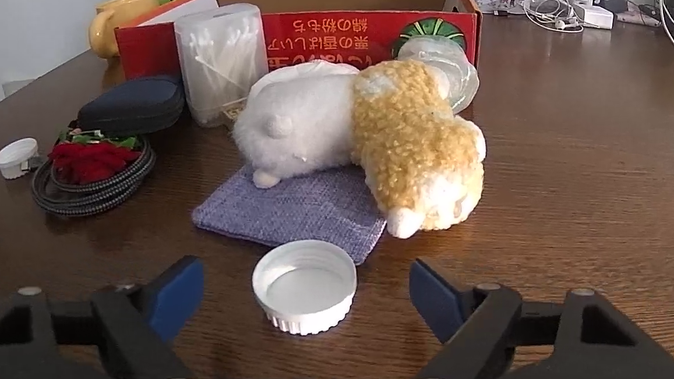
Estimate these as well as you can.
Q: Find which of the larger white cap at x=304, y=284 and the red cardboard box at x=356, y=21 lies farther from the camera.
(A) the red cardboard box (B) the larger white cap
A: (A)
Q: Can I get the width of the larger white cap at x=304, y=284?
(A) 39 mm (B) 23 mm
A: (A)
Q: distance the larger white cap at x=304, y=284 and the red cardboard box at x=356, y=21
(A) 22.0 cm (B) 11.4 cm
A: (A)
